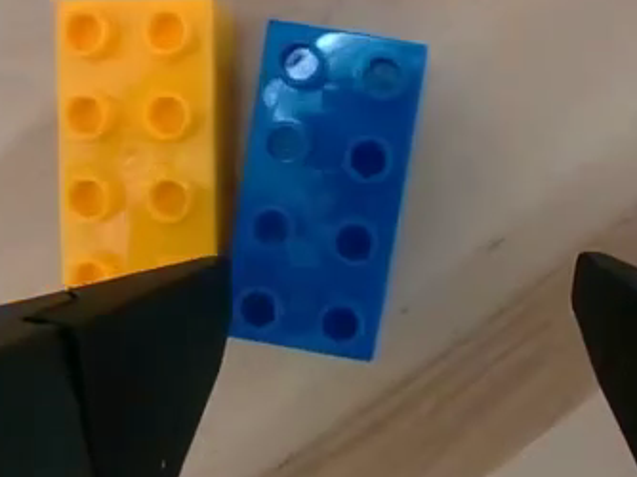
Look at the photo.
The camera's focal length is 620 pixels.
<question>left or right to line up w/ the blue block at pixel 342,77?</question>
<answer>Left</answer>
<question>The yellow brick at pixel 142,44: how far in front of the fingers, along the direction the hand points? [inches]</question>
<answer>~1.4 inches</answer>
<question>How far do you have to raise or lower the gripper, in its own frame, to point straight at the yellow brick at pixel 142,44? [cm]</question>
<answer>3.7 centimeters up</answer>
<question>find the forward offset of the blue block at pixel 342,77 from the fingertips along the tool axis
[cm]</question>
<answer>~2.9 centimeters</answer>
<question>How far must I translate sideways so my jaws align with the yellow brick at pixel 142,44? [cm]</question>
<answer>5.4 centimeters left</answer>
